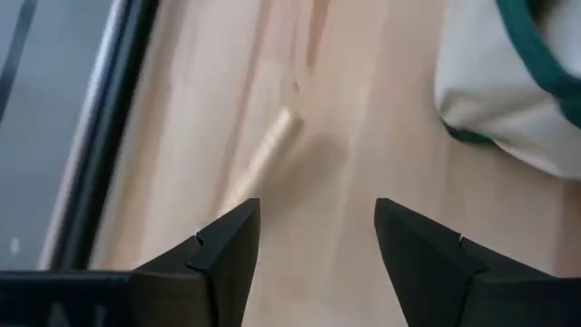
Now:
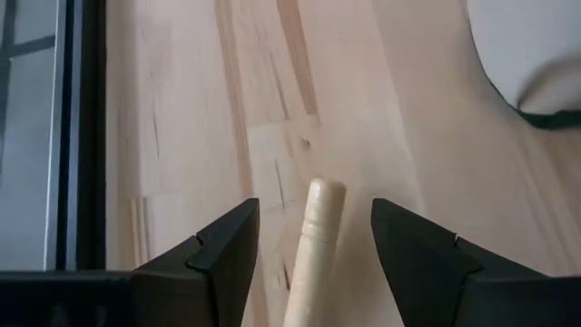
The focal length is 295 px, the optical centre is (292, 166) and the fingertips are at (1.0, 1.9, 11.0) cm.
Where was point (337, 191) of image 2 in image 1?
[297, 123]
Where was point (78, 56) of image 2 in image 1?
out of view
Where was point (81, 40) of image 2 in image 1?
out of view
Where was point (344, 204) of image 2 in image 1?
[298, 134]
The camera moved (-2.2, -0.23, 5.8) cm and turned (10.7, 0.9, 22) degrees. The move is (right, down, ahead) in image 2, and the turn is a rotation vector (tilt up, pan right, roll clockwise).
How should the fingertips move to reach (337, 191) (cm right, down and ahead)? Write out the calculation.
In image 1: (297, 123)
Lens distortion: small
Corrected for the turn = (297, 123) rotated by (-10.7, -0.9, -22) degrees = (287, 179)
Parallax in x = 287 - 337 = -50 px
Pixels from centre = 287 - 292 = -5 px
Depth = (focal length × move right - pixels from centre × move ahead) / parallax = (295 × (-2.2) - (-5) × 5.8) / (-50) = (-649 - (-29)) / (-50) = -620 / (-50) = 12.4 cm
Right of the camera = (x - centre x) × depth / focal length = (337 - 292) × 12.4 / 295 = 1.9 cm
Down from the camera = (y - centre y) × depth / focal length = (191 - 166) × 12.4 / 295 = 1.1 cm
Offset = (right, down, depth) - fingertips = (1.9, 1.1, 12.4) - (1.0, 1.9, 11.0) = (0.9, -0.8, 1.4) cm
Between the fingers? no
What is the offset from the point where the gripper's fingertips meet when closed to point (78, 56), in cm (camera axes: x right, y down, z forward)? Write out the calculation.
In image 1: out of view, so can't triangulate
Estimated depth ≈ 18.7 cm
Right of the camera ≈ -13.8 cm
Down from the camera ≈ -7.0 cm
Offset = (right, down, depth) - fingertips = (-13.8, -7.0, 18.7) - (1.0, 1.9, 11.0) = (-14.8, -8.9, 7.7) cm
Between the fingers? no
